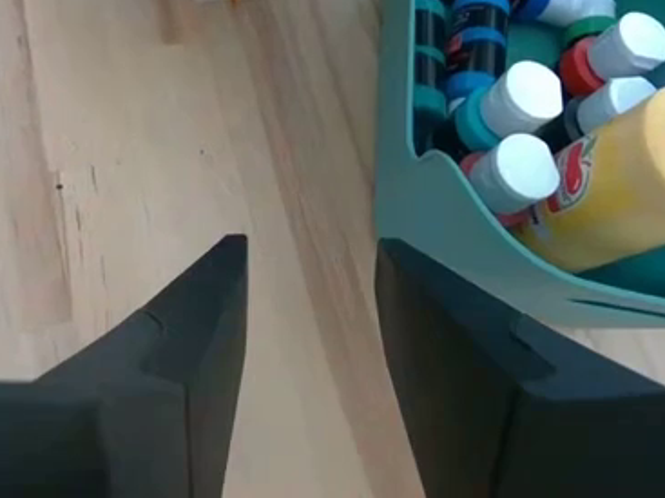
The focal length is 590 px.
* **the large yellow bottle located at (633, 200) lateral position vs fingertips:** right by 116 mm
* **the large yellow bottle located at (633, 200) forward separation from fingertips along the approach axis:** 89 mm
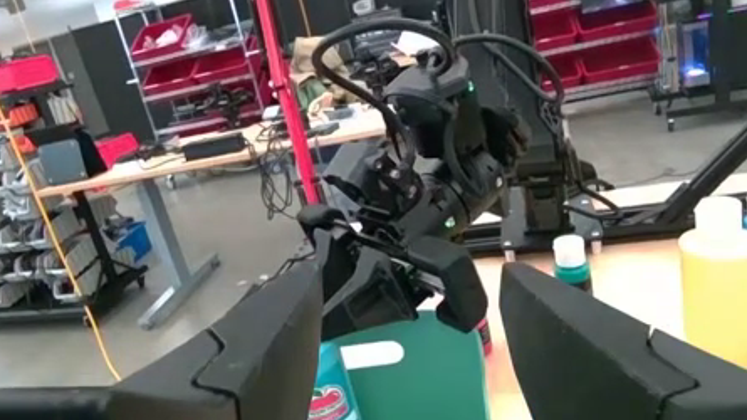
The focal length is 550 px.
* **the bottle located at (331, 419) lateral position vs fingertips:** left by 34 mm
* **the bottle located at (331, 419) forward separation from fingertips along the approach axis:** 200 mm
